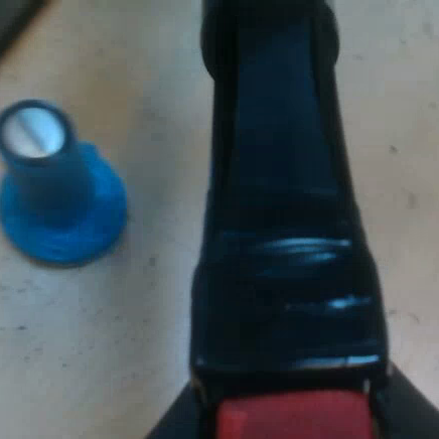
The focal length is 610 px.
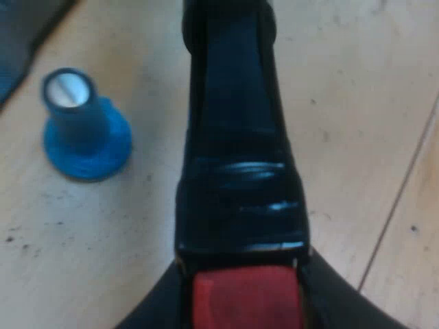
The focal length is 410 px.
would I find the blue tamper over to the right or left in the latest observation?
left
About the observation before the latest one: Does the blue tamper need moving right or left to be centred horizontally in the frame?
right
